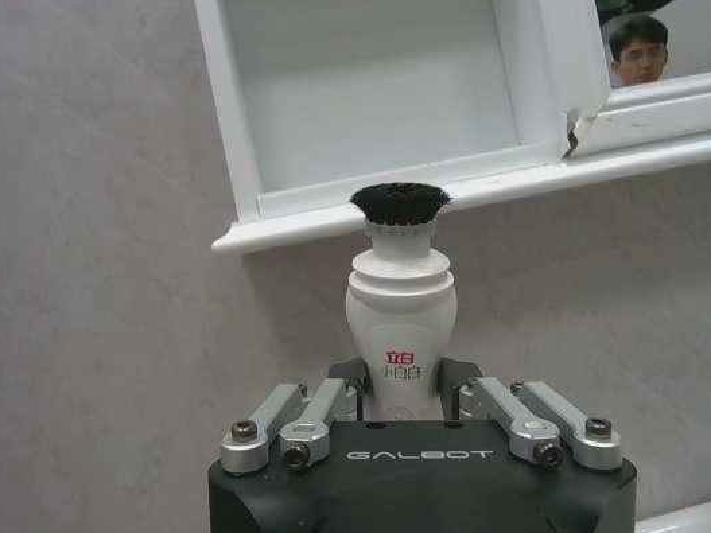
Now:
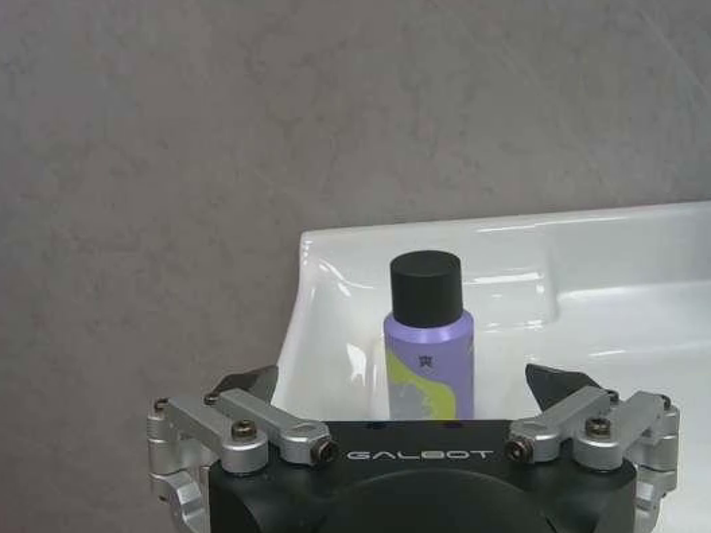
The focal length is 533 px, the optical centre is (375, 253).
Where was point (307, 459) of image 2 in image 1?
moved
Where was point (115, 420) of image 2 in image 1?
out of view
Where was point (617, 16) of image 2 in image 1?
[604, 377]
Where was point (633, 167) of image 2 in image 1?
[646, 483]
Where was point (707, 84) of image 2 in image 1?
[683, 410]
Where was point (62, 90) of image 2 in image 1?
[177, 504]
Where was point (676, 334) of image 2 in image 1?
out of view
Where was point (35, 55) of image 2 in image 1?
[157, 480]
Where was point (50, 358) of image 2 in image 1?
out of view
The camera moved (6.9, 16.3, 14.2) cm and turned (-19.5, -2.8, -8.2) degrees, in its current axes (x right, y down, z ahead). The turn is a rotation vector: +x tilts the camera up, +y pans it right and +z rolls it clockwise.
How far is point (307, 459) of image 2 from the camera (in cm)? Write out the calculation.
Match in image 1: it moved, so can't triangulate
Estimated depth ≈ 13.7 cm
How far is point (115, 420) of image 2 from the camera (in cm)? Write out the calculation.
Match in image 1: out of view, so can't triangulate
Estimated depth ≈ 54.9 cm
